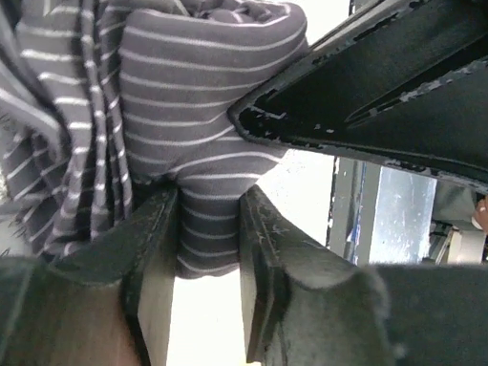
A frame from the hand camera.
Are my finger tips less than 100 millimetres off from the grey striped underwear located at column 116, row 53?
yep
